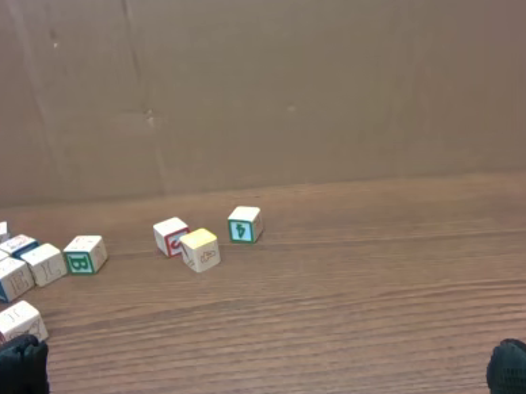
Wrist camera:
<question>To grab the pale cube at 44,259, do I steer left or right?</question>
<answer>left</answer>
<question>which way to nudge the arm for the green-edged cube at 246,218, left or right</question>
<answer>left</answer>
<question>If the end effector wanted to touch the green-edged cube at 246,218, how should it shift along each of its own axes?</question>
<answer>left 40 mm, down 153 mm and forward 364 mm</answer>
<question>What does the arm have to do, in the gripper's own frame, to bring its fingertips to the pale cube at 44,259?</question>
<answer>left 243 mm, down 172 mm and forward 308 mm</answer>
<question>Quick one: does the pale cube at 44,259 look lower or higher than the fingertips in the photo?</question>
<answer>higher</answer>
